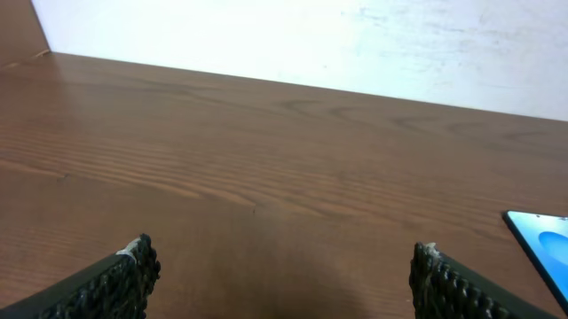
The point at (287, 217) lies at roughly 30.4 cm from the camera.
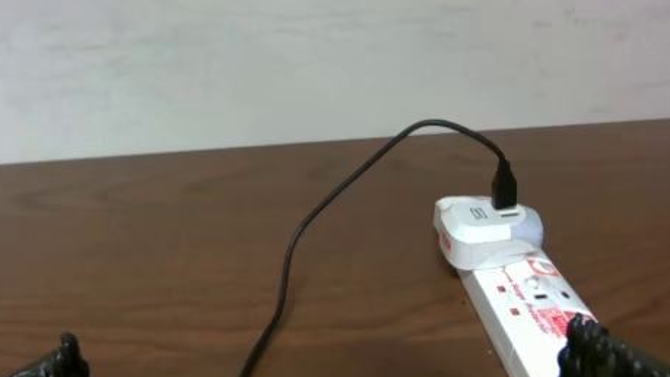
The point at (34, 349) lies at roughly 31.9 cm from the camera.
